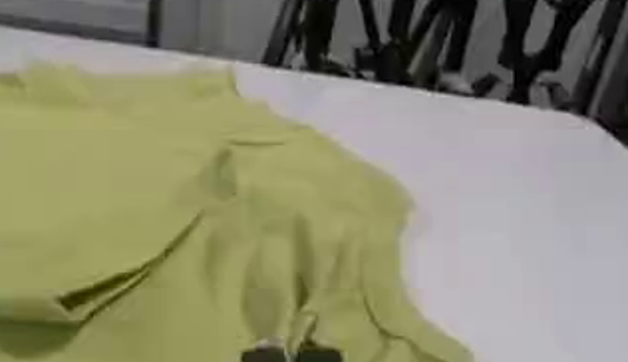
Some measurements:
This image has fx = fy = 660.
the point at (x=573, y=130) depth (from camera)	0.584 m
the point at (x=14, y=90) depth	0.443 m
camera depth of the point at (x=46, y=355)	0.219 m
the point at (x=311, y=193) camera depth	0.364 m
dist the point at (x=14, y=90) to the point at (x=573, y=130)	0.451 m
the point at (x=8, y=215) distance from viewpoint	0.293 m
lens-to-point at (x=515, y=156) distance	0.495 m
